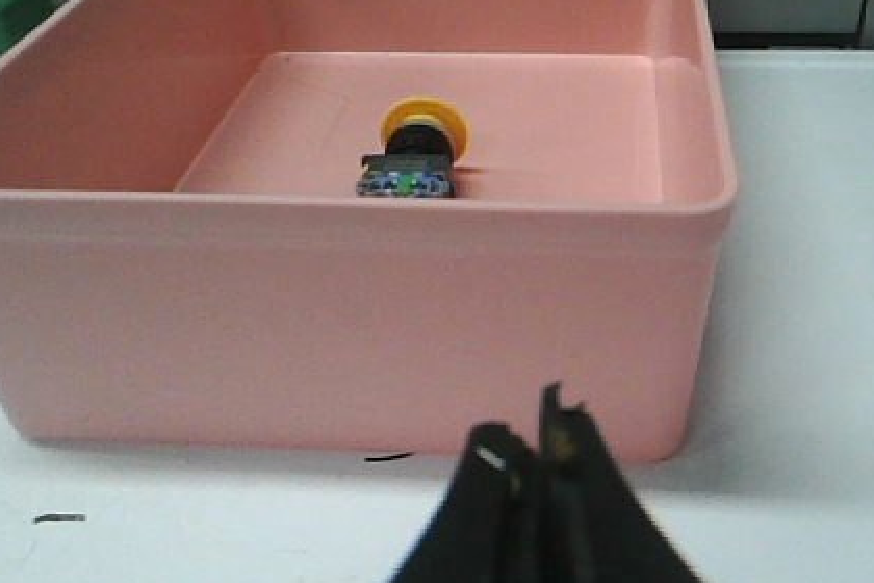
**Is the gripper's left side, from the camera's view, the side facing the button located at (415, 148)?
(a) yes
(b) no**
a

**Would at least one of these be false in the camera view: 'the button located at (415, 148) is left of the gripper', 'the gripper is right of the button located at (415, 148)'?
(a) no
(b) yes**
a

